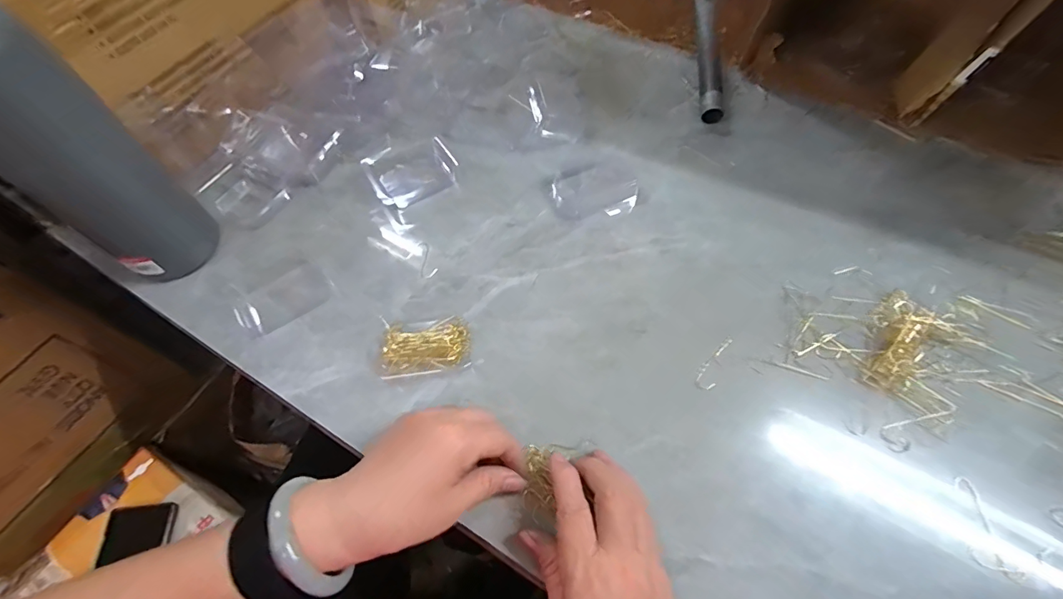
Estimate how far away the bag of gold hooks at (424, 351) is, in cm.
37.7
